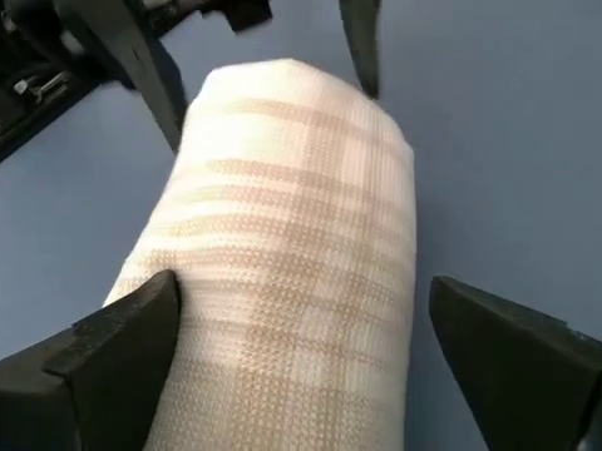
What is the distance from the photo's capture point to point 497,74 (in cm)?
19.2

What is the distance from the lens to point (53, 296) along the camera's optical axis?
0.738ft

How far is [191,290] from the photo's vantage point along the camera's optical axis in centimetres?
9.7

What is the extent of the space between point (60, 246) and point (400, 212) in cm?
22.7

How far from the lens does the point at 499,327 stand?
8.3 centimetres

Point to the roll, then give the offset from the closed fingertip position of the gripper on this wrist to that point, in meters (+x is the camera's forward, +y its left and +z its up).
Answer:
[285, 238], offset (-0.009, 0.007, 0.017)

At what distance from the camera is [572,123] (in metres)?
0.163

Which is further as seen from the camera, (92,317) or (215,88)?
(215,88)

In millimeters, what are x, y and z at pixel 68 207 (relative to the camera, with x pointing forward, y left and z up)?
(277, 165, 13)

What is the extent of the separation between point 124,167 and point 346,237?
223 millimetres

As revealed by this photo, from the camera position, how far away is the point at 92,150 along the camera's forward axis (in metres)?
0.314

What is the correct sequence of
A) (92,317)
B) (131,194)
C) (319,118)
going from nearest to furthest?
(92,317), (319,118), (131,194)

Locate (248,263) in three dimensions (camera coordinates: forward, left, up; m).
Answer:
(0.097, 0.013, -0.009)

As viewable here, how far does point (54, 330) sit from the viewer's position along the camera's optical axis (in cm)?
20.7

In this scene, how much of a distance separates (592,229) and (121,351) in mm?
145

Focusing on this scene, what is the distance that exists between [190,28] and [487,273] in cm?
36.4

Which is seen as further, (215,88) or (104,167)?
(104,167)

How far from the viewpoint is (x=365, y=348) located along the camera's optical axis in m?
0.098
